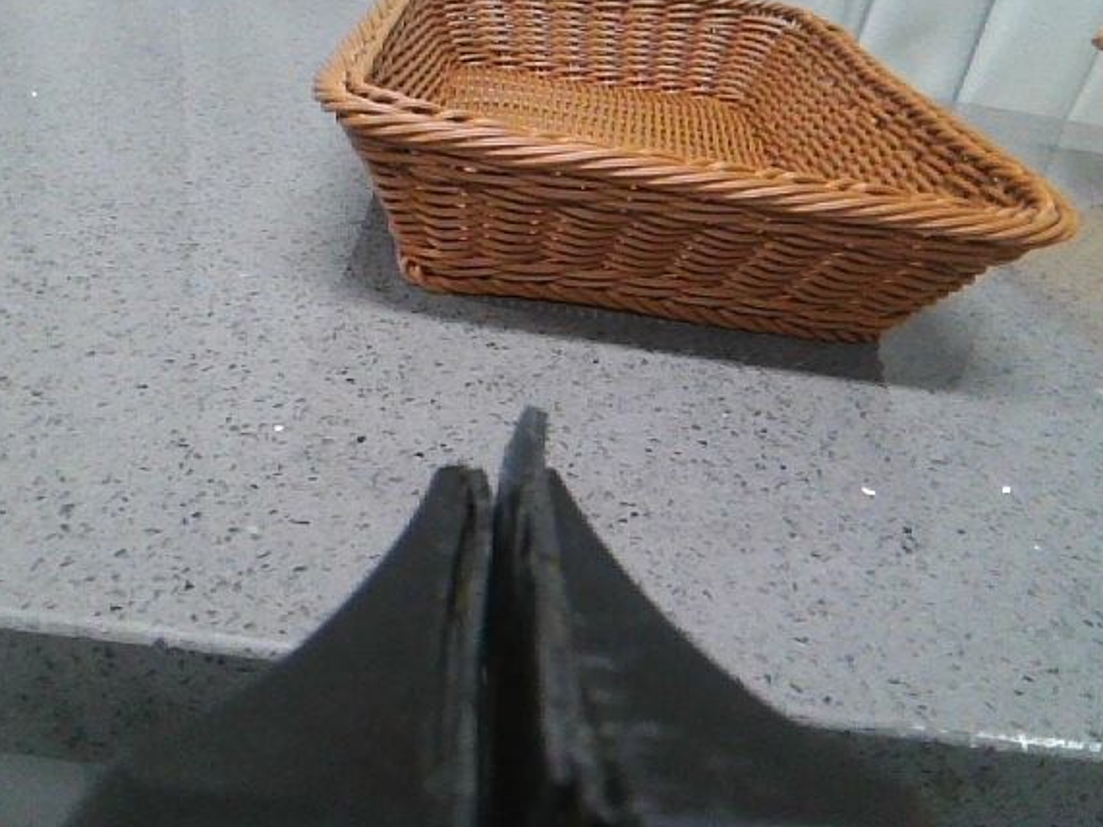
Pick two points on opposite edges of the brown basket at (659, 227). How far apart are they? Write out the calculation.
Physical size ≈ 23.3 cm
Edge pixels: (323, 107), (1066, 200)
Size in pixels = √((1066 − 323)² + (200 − 107)²) = 749 px
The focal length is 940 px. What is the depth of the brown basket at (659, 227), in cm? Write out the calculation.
Distance = focal length × physical size / size in pixels = 940 × 23.3 / 749 = 29.2 cm
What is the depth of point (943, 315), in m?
0.376
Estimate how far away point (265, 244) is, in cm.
33.5
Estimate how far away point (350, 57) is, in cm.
31.8
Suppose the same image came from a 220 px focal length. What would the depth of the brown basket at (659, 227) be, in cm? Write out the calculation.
Distance = focal length × physical size / size in pixels = 220 × 23.3 / 749 = 6.8 cm
